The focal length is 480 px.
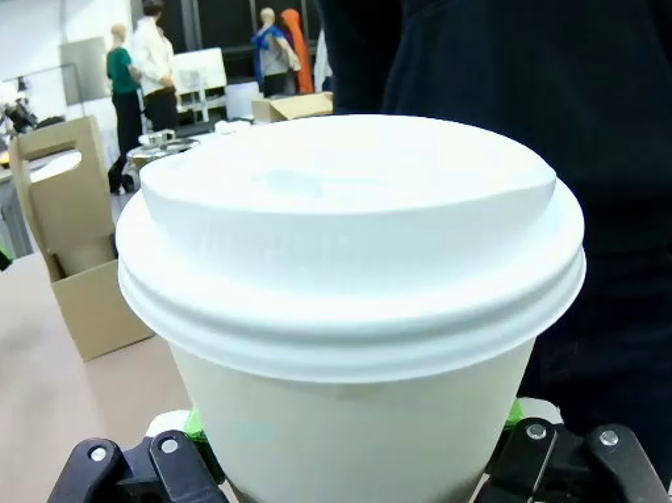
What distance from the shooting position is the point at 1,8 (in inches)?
167.29

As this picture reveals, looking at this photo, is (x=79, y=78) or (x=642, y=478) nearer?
(x=642, y=478)

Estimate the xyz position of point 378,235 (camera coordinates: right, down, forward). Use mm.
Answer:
(5, -2, 61)

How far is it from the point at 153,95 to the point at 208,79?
1.194 m

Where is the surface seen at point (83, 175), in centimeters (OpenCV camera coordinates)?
(-27.2, -8.1, 46.2)

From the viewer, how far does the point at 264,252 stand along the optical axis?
0.063 m

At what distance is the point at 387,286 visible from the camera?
0.205ft

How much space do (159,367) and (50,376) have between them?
12.0 centimetres

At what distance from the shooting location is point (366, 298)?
0.062 meters

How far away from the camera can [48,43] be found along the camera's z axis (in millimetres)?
4795

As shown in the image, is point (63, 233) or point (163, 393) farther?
point (63, 233)

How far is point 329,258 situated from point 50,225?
500 millimetres

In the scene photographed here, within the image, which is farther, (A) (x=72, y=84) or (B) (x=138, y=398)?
(A) (x=72, y=84)

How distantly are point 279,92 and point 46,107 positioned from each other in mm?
2978

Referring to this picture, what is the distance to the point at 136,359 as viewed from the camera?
428 mm

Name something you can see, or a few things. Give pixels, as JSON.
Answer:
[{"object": "cup", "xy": [349, 311]}]

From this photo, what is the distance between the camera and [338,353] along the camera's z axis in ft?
0.202

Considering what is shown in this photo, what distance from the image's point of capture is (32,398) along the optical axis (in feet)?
1.221
